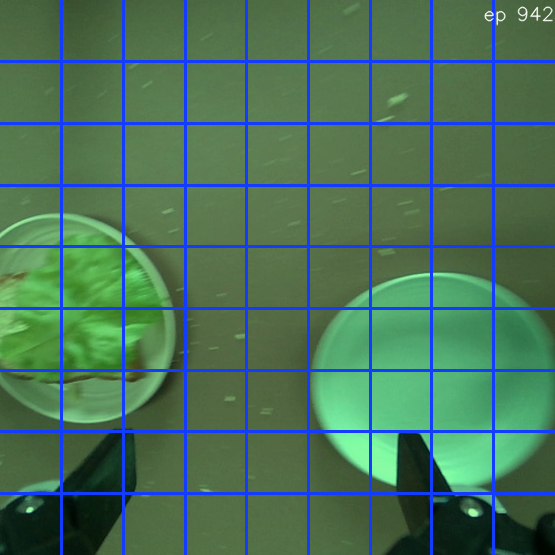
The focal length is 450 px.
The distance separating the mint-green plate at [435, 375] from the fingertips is 11in.
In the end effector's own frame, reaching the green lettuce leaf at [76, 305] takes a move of 7in left, 0in up and 10in forward.
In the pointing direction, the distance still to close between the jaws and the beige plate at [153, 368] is 10in.
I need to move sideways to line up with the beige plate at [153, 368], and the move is 5in left.
